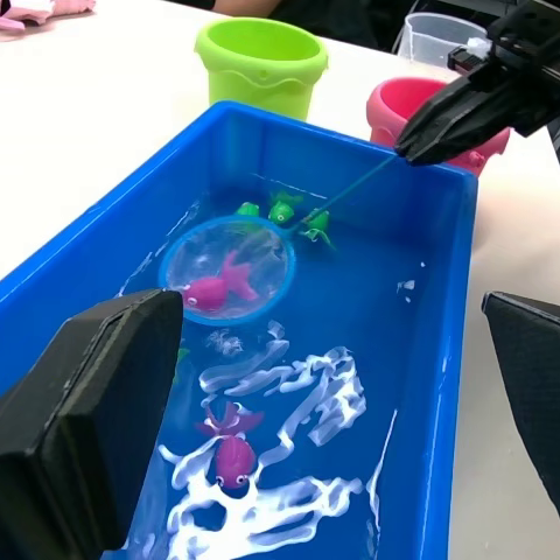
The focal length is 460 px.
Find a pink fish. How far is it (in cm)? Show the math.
Position in the image: (235, 457)
Edges: (218, 483), (232, 402)
Apparent size = √((232 - 218)² + (483 - 402)²) = 82 px
Actual size ≈ 3.7 cm
Distance from the camera = focal length × actual size / apparent size = 460 × 3.7 / 82 = 20.8 cm
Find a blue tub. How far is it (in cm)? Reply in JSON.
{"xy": [385, 296], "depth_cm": 29.1}
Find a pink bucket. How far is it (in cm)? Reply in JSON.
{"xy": [411, 92], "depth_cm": 34.8}
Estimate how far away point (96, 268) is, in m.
0.22
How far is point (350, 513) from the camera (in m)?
0.20
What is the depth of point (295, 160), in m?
0.32
